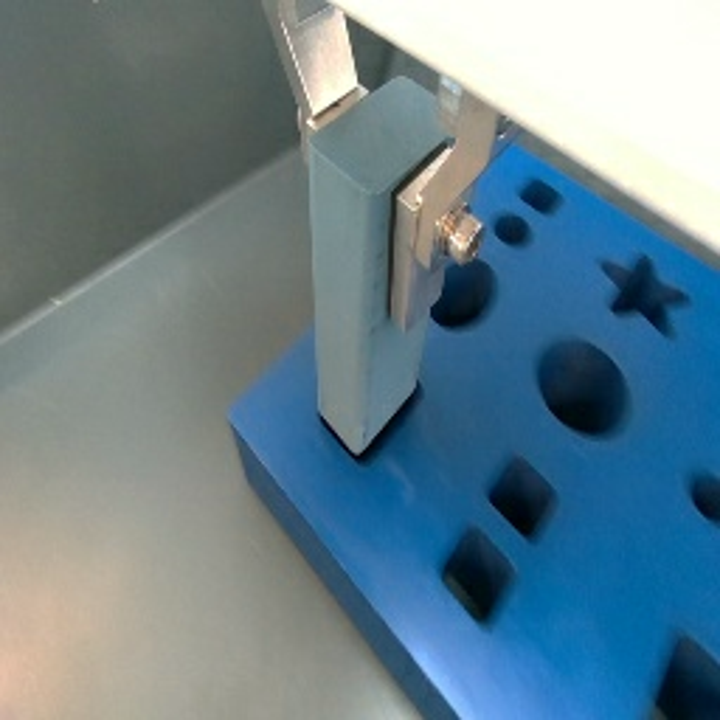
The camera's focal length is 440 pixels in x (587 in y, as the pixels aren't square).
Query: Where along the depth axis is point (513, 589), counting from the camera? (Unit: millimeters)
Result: approximately 162 millimeters
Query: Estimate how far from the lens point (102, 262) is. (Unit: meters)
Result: approximately 0.298 meters
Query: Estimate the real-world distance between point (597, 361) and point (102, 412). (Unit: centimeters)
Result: approximately 26.8 centimeters
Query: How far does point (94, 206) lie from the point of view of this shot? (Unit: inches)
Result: approximately 11.1 inches
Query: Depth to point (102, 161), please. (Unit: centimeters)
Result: approximately 27.3 centimeters
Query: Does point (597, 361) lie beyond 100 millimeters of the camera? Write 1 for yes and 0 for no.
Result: 1
